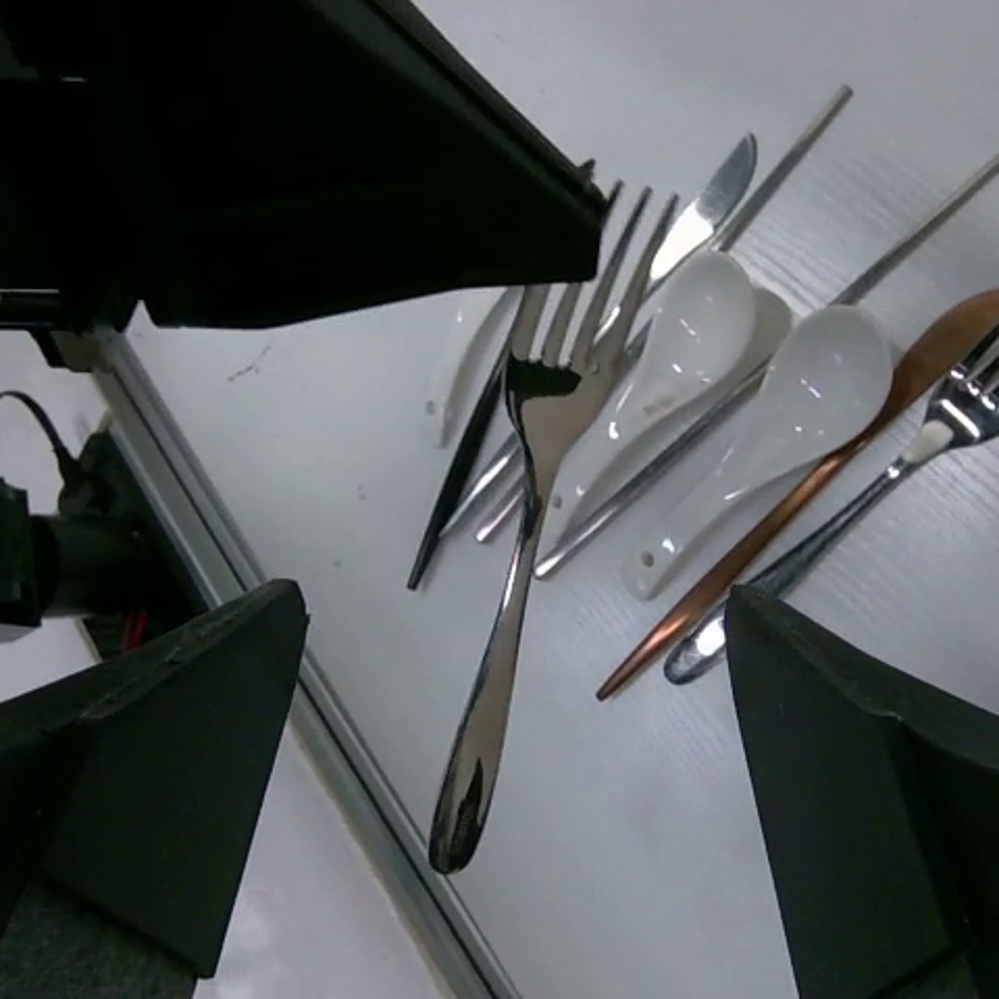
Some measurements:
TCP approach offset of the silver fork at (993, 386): 11.5 cm
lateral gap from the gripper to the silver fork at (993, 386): Right by 15.1 cm
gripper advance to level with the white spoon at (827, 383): 12.6 cm
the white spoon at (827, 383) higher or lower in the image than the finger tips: Higher
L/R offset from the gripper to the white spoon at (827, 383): Right by 10.2 cm
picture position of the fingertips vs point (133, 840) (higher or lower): Higher
